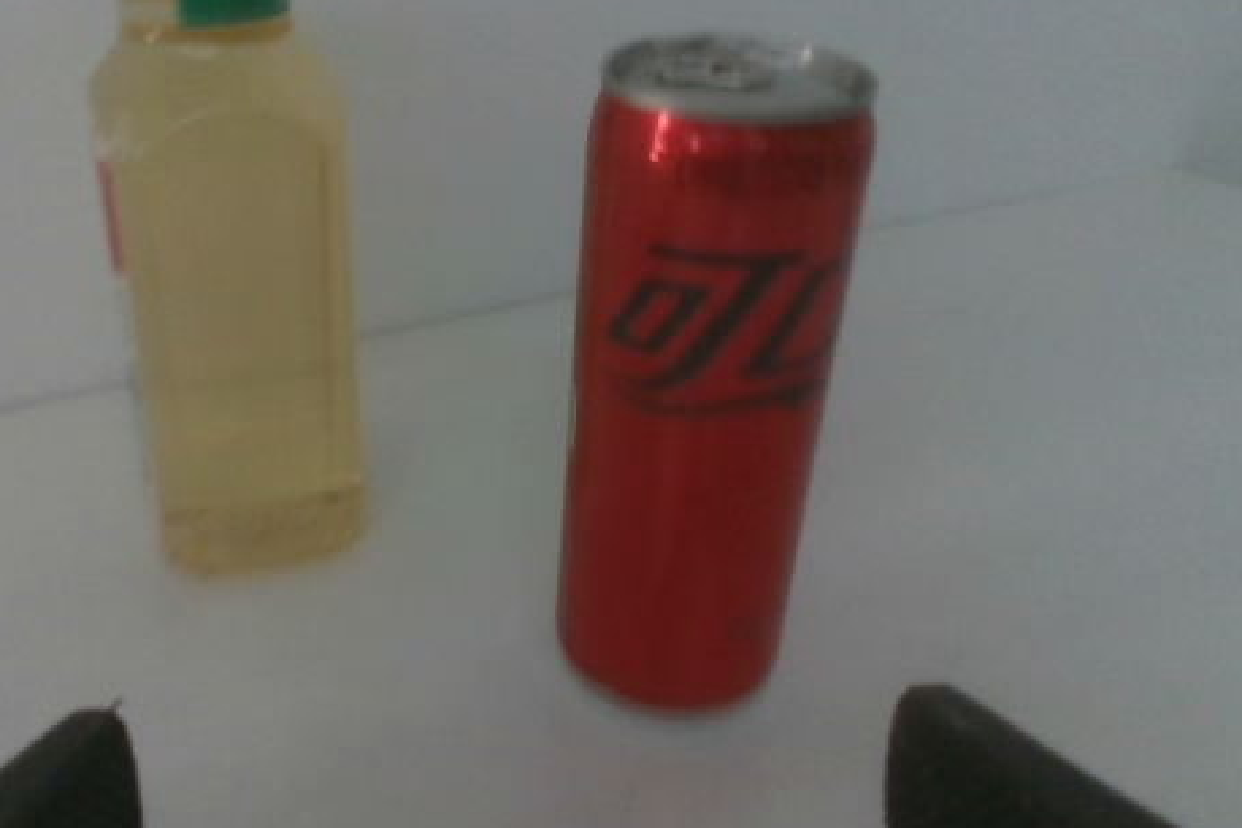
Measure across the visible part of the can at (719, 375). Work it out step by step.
Real size ≈ 5.4 cm
Edge pixels: (574, 353), (825, 391)
Size in pixels = √((825 − 574)² + (391 − 353)²) = 254 px
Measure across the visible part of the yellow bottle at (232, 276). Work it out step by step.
Real size ≈ 5.6 cm
Edge pixels: (128, 286), (352, 266)
Size in pixels = √((352 − 128)² + (286 − 266)²) = 225 px
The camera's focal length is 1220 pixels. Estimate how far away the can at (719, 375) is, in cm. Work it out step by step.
Distance = focal length × real size / size in pixels = 1220 × 5.4 / 254 = 25.9 cm
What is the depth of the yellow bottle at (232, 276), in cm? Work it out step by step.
Distance = focal length × real size / size in pixels = 1220 × 5.6 / 225 = 30.4 cm
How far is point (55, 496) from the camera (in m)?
0.39
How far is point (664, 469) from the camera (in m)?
0.27
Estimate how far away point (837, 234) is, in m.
0.24
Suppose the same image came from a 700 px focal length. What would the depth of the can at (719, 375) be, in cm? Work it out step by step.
Distance = focal length × real size / size in pixels = 700 × 5.4 / 254 = 14.9 cm
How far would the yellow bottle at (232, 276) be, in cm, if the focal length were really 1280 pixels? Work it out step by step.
Distance = focal length × real size / size in pixels = 1280 × 5.6 / 225 = 31.9 cm
